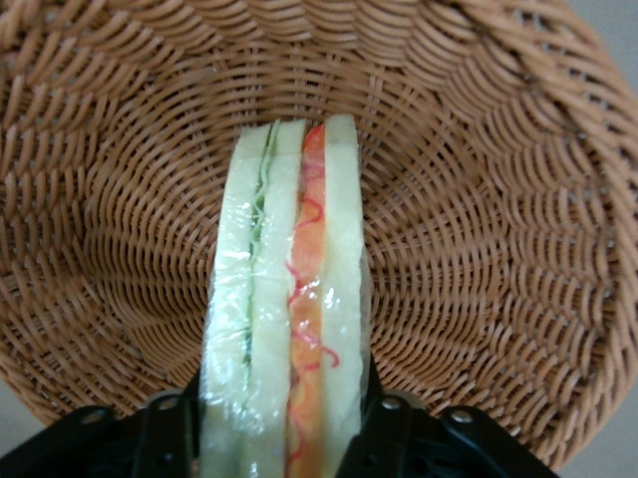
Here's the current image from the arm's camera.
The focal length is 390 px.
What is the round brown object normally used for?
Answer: Holding or carrying things
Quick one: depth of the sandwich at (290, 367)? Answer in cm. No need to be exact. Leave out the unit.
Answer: 12
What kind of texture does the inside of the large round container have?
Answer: A woven wicker texture
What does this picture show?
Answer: A black gripper holds a plastic-wrapped sandwich with layers of white bread and green and orange-red filling over a brown wicker basket.
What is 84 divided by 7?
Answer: 84 divided by 7 is 12.
